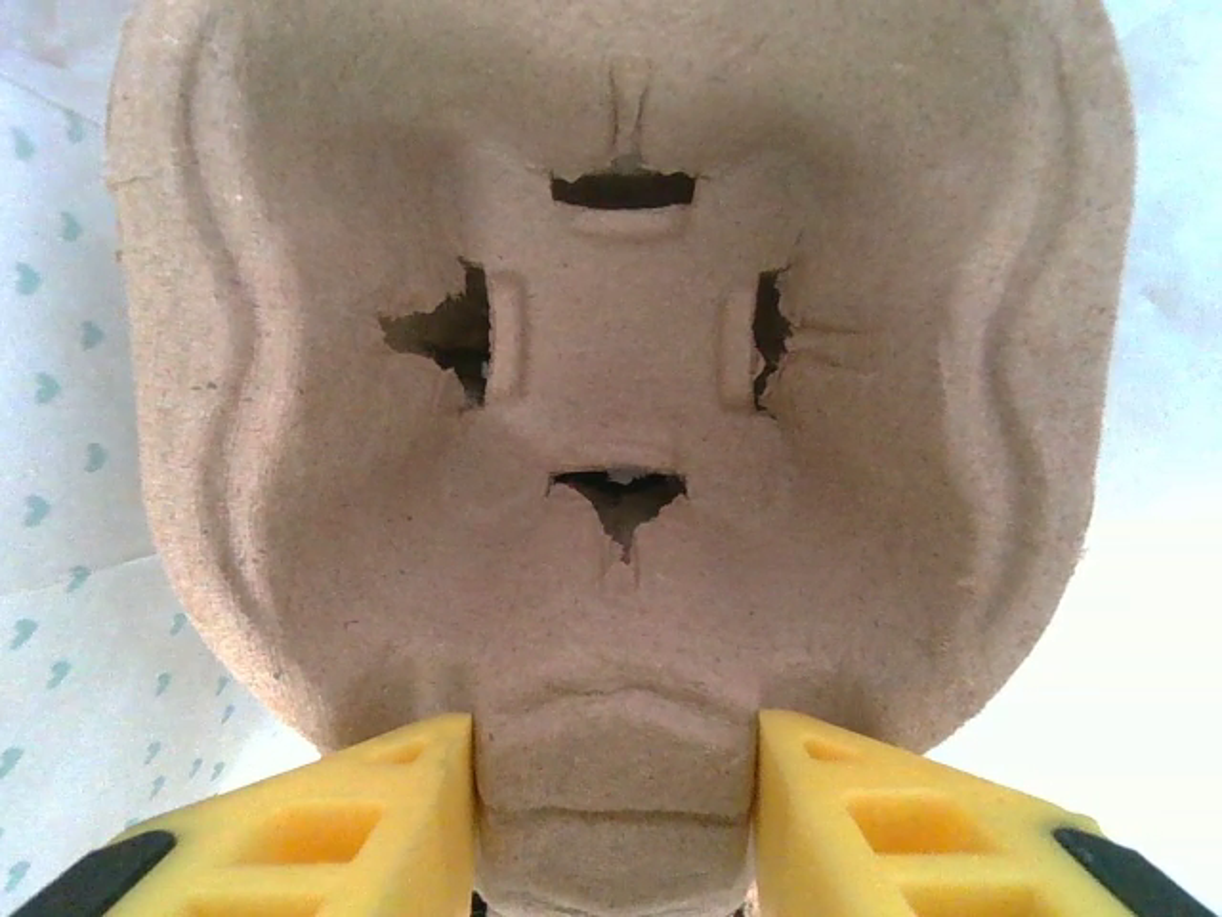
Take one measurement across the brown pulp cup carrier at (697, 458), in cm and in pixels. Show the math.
Real size ≈ 10.3 cm
Edges: (144, 458), (1095, 458)
Size in pixels = 1095 - 144 = 951 px
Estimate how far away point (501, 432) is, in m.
0.117
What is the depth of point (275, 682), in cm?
8.5
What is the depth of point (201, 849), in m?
0.062
